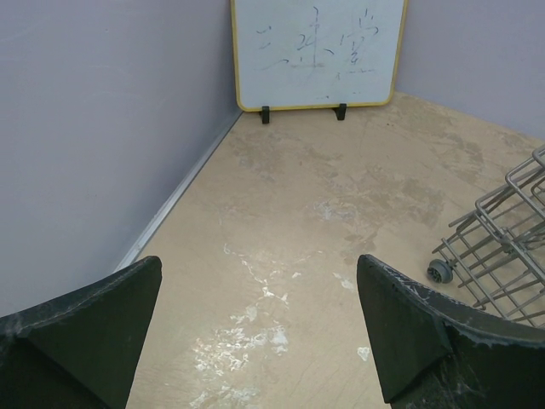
For this photo, is pixel (288, 354) or pixel (81, 393) closer to the camera?
Answer: Pixel (81, 393).
Straight-line distance, pixel (243, 141) to pixel (112, 187)? A rough figure will do.
Answer: 25 cm.
Could you estimate how far pixel (243, 141) is from the camera? A rough figure will do.
Answer: 60 cm.
Need to know the nearer one: pixel (241, 97) or pixel (112, 187).
Answer: Pixel (112, 187).
How do pixel (239, 387) and pixel (234, 261) compare, which is closer to the camera?
Answer: Pixel (239, 387).
What is the true 3D distance from pixel (234, 261) to pixel (241, 97)? A rough figure will do.
Answer: 29 cm.
